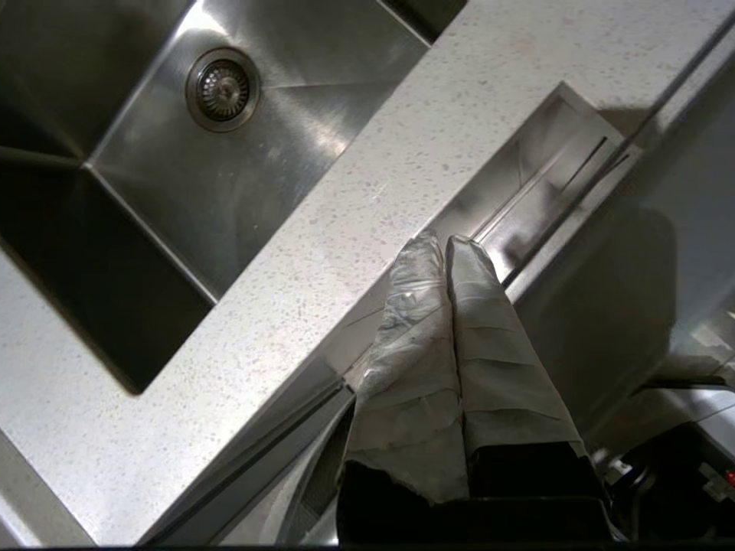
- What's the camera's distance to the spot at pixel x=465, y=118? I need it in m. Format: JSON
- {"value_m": 0.406}
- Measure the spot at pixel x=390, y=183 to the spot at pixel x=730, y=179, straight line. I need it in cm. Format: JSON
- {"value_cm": 26.1}
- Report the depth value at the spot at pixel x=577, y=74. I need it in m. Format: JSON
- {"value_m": 0.378}
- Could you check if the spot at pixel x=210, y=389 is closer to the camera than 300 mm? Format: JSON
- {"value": false}
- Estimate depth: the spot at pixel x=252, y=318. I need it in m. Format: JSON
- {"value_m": 0.469}
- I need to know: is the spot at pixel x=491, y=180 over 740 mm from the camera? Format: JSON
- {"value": false}
